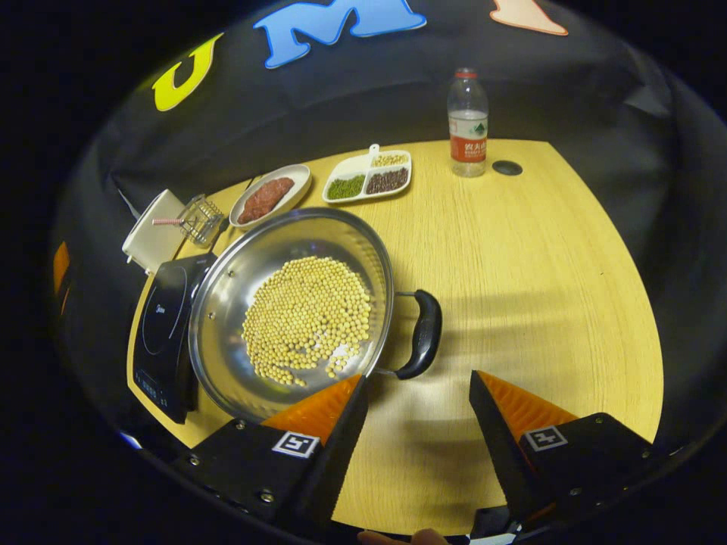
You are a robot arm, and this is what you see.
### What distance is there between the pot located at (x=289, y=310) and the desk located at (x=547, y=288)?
0.310 metres

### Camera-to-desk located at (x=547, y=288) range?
0.212 metres

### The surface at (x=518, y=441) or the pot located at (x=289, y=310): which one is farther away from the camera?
The pot located at (x=289, y=310)

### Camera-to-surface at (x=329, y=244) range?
0.303 metres

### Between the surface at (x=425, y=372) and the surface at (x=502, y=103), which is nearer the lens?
The surface at (x=425, y=372)

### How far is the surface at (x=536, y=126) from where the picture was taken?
0.327 metres

